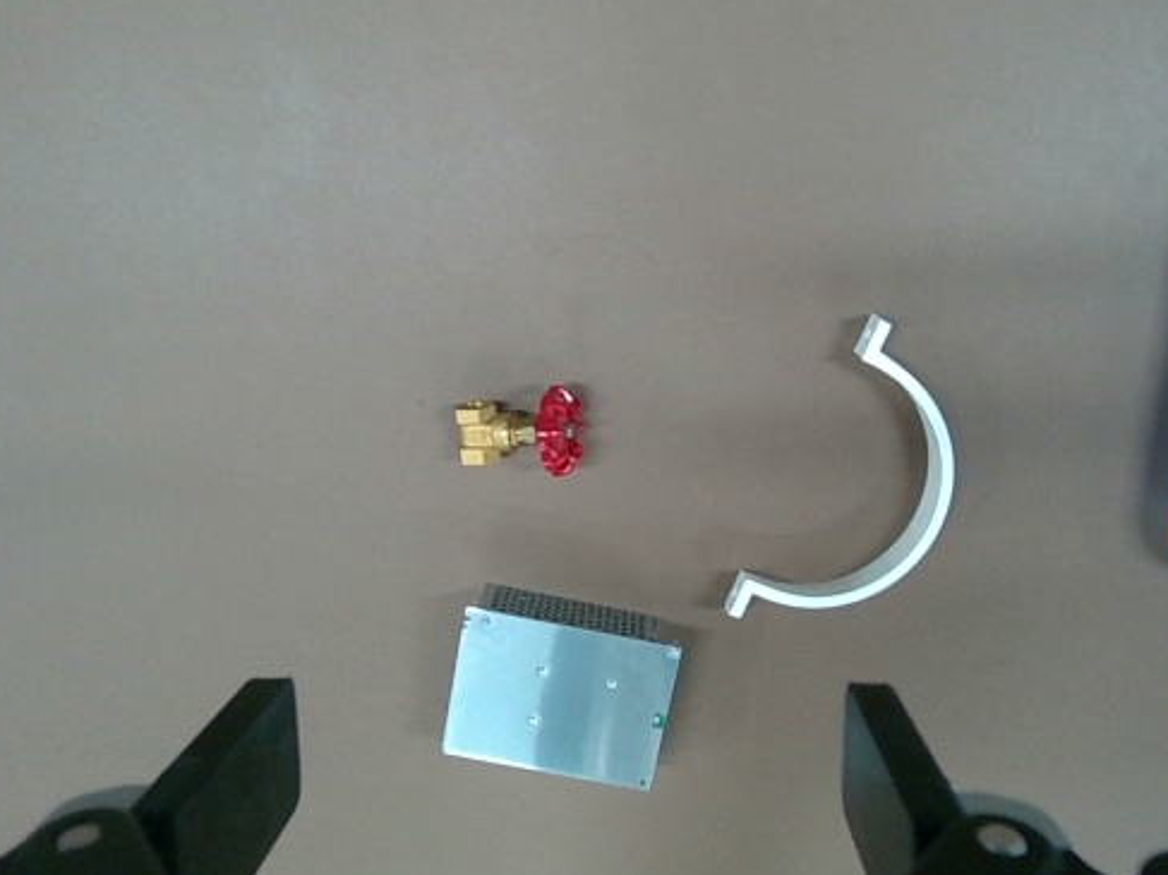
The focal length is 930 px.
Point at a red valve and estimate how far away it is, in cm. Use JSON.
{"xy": [560, 418], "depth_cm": 52.3}
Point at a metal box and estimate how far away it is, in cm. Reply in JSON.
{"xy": [564, 682], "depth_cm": 55.4}
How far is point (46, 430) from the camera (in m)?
0.569
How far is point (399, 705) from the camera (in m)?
0.600
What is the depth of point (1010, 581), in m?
0.580
